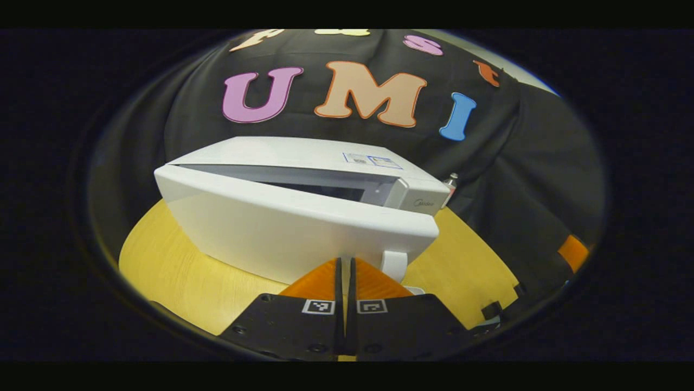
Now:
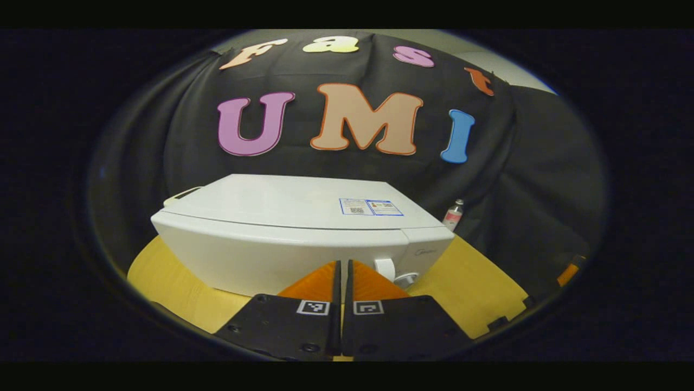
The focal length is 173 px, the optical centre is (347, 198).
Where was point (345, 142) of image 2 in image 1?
[348, 111]
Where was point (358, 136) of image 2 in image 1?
[361, 107]
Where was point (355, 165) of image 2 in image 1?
[356, 132]
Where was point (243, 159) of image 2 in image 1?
[246, 126]
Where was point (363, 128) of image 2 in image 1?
[367, 100]
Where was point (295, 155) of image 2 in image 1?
[298, 121]
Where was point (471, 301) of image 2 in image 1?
[462, 272]
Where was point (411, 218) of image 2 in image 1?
[410, 172]
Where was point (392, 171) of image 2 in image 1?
[392, 140]
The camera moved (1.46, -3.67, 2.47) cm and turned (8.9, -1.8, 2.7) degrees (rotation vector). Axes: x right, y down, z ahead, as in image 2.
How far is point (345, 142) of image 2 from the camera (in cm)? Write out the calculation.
In image 1: (348, 111)
Lens distortion: too large to triangulate
Depth: about 52.3 cm
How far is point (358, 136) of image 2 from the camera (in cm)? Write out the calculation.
In image 1: (361, 107)
Lens distortion: too large to triangulate
Depth: about 52.0 cm
